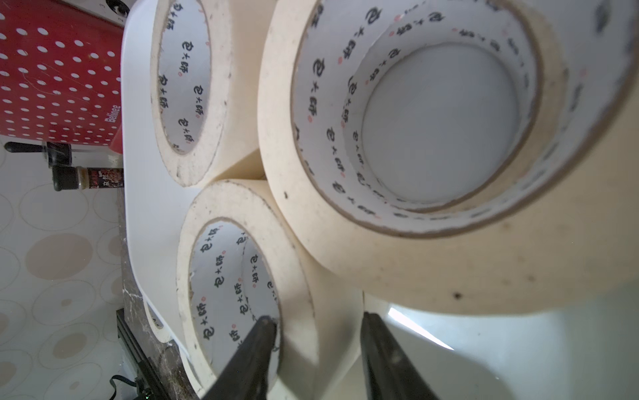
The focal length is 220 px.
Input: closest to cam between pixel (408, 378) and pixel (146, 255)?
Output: pixel (408, 378)
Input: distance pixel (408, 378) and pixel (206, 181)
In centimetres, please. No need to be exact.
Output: approx. 12 cm
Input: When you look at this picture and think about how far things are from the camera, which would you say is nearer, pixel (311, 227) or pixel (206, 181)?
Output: pixel (311, 227)
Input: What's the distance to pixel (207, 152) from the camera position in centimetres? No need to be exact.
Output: approx. 11 cm
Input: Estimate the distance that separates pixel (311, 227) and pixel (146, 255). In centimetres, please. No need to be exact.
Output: approx. 26 cm
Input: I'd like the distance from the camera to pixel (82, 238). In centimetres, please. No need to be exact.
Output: approx. 56 cm
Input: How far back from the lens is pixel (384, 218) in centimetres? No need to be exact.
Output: approx. 7 cm
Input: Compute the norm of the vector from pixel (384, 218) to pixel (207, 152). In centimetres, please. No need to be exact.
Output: approx. 9 cm
